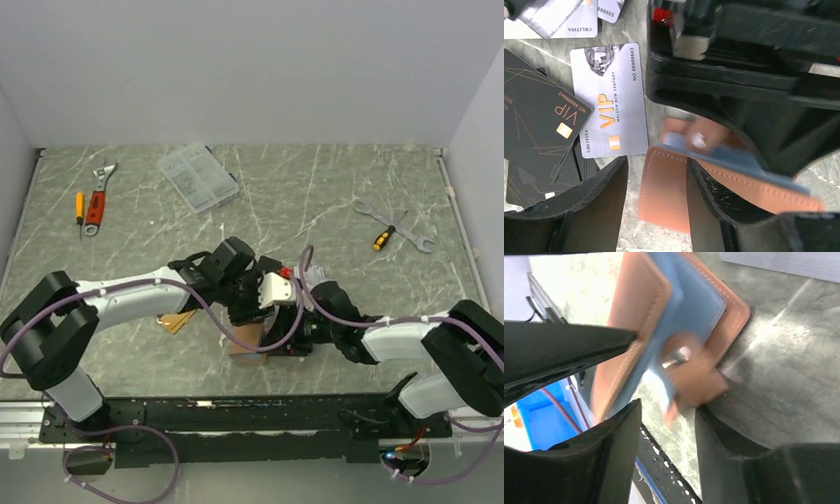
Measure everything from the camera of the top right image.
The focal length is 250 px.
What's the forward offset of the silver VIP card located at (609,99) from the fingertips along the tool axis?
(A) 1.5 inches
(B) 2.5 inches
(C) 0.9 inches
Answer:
B
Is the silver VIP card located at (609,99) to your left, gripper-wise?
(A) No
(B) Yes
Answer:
B
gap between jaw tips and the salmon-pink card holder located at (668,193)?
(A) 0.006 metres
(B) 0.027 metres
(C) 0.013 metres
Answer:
B
